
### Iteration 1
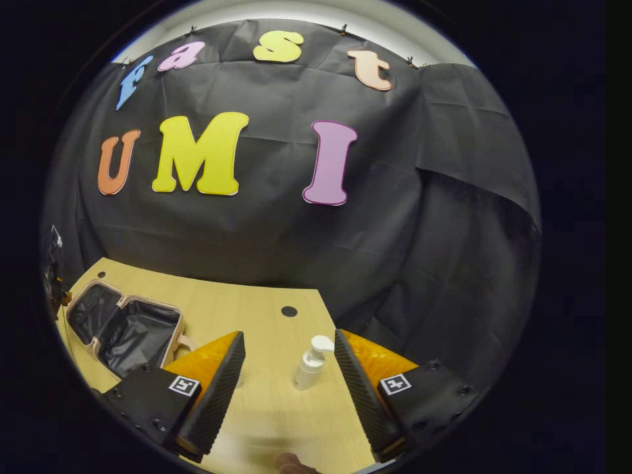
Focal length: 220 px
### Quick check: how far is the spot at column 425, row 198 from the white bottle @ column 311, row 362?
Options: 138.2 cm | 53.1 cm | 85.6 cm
85.6 cm


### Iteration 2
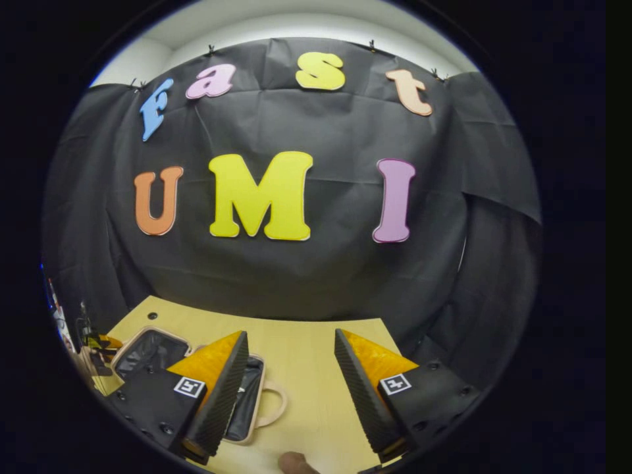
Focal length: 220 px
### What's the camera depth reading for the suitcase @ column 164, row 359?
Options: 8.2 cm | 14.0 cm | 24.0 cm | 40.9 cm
40.9 cm

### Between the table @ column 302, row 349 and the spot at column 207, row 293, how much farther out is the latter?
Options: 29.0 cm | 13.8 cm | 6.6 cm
13.8 cm

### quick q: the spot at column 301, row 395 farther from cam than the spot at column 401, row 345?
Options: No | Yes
No


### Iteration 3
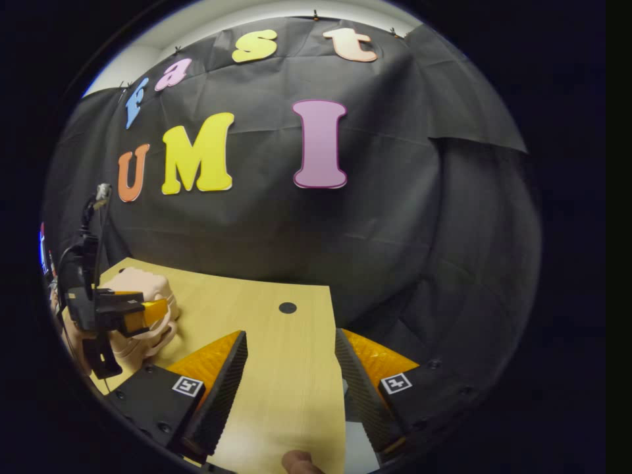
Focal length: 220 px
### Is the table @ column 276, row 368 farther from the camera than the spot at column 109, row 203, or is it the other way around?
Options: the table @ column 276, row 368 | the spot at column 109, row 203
the spot at column 109, row 203

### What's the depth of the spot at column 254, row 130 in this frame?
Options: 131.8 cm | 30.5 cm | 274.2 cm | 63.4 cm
63.4 cm

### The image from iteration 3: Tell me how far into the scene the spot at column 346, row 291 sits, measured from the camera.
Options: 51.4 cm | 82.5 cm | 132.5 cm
82.5 cm

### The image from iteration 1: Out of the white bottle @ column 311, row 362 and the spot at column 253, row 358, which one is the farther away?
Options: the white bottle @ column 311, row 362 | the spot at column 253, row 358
the spot at column 253, row 358

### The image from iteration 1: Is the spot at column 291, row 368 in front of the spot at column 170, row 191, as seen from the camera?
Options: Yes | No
Yes

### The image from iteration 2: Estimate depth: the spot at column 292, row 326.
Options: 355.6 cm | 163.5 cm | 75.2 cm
75.2 cm

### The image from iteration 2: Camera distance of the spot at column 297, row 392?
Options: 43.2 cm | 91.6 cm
43.2 cm

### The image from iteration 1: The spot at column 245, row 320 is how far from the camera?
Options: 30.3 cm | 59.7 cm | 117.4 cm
59.7 cm

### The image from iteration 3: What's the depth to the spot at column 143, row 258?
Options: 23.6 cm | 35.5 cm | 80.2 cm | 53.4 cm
80.2 cm

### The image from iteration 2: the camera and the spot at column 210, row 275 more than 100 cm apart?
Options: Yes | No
No

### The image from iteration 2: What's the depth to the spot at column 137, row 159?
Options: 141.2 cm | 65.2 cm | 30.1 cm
65.2 cm

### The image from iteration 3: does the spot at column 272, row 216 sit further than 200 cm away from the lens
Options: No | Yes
No

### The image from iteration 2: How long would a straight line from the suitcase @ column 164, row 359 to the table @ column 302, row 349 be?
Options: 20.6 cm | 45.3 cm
45.3 cm

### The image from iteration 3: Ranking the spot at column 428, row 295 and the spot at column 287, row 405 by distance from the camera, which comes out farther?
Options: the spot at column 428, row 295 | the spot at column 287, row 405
the spot at column 428, row 295

